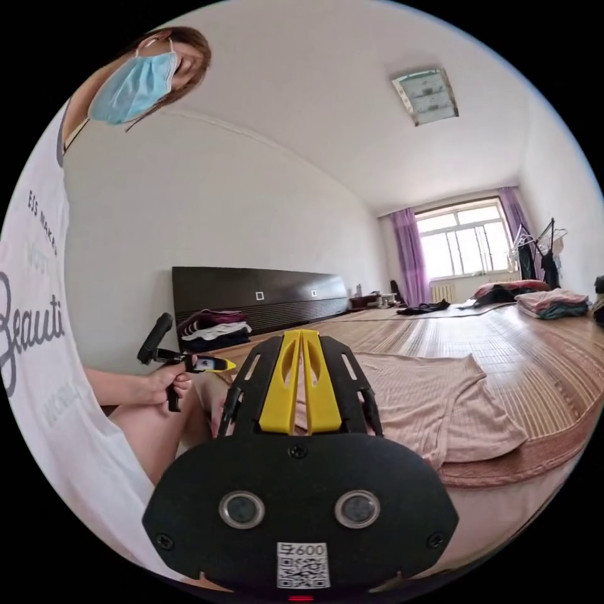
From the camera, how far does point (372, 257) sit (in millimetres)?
3607

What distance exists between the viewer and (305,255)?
7.576 feet

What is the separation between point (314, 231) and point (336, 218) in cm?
76.8

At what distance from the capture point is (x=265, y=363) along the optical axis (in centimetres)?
8.5

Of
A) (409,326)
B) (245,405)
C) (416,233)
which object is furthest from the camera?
(416,233)

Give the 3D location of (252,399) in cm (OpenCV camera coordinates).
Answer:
(-2.1, 3.8, 6.7)

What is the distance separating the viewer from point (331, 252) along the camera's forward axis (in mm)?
2697

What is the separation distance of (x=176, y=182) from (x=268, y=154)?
147.9 centimetres

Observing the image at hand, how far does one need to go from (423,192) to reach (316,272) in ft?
10.937

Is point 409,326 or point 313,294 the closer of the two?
point 409,326

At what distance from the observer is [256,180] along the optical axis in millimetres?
1851

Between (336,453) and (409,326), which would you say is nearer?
(336,453)

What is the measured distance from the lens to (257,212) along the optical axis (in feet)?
6.042

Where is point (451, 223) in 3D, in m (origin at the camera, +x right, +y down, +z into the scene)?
(3.550, -2.033, 3.025)

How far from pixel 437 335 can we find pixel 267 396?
0.886 m

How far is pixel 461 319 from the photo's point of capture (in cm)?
82.2

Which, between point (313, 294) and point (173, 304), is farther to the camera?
point (313, 294)

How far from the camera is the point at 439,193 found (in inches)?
109.79

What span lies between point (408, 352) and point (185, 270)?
160.2cm

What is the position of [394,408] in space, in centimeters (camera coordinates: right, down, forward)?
(18.7, 20.2, 29.7)

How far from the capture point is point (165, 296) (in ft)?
3.849

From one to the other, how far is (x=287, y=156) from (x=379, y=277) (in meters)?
3.040

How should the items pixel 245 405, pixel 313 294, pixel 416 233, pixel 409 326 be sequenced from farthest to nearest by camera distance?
pixel 416 233, pixel 313 294, pixel 409 326, pixel 245 405
